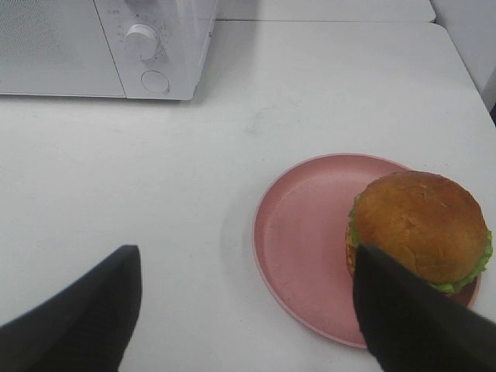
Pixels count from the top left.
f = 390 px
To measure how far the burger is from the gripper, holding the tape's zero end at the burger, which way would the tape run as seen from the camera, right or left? left
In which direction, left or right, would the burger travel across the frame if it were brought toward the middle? left
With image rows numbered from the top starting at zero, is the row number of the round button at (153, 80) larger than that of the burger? no
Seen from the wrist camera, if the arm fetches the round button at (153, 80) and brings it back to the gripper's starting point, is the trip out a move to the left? yes
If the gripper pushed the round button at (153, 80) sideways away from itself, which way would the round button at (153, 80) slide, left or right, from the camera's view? left
